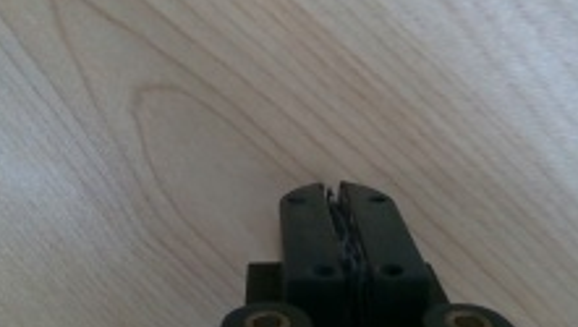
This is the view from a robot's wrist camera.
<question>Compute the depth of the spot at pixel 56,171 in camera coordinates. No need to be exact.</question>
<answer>13cm or so.</answer>
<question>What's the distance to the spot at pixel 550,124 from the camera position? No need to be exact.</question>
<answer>The spot at pixel 550,124 sits about 11cm away.</answer>
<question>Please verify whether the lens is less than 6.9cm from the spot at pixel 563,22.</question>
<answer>no</answer>
